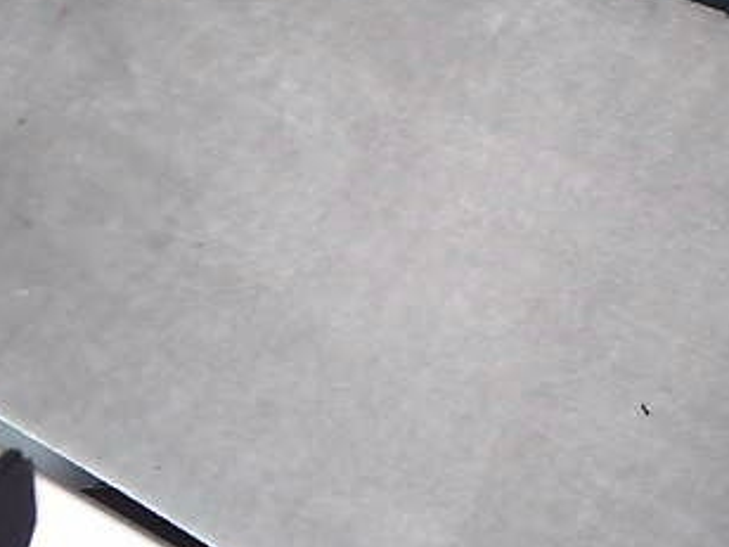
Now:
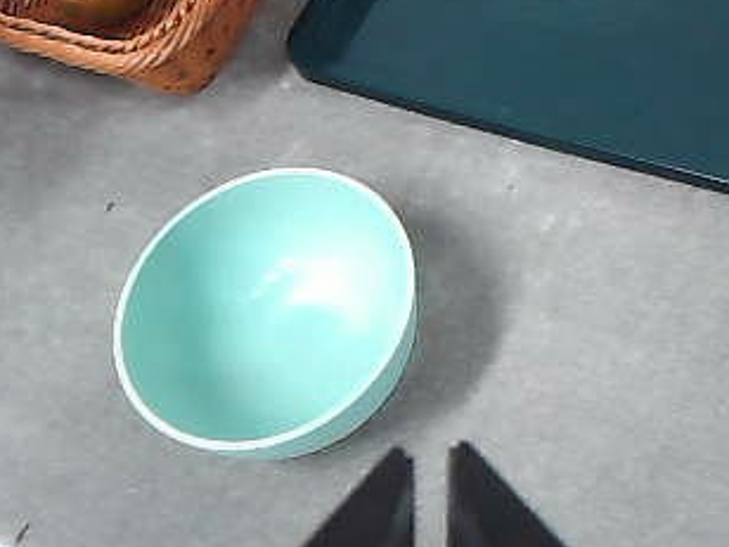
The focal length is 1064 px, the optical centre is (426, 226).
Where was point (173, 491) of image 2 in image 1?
[68, 296]
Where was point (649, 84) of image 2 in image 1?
out of view
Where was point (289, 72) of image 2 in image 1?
out of view
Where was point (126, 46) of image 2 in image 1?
out of view
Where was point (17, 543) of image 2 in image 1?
out of view
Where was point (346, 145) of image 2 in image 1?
out of view
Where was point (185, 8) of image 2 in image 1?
out of view
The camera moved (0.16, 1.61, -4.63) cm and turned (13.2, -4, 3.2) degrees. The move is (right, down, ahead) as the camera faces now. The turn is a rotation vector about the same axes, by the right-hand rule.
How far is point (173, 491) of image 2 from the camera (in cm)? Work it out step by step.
Match in image 1: (68, 296)
Lens distortion: small
With the camera's turn undone = (68, 296) rotated by (-13.2, 4, -3.2) degrees = (147, 565)
Shift in y = 565 - 491 = 74 px
Pixels from centre = 565 - 226 = 339 px
Depth = (focal length * move down - pixels from centre * move ahead) / shift = (1064 * 1.61 - 339 * (-4.63)) / 74 = (1713.04 - (-1569.57)) / 74 = 3282.61 / 74 = 44.4 cm
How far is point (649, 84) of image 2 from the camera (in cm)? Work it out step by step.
Match in image 1: out of view, so can't triangulate
Depth by eye ~ 47.7 cm
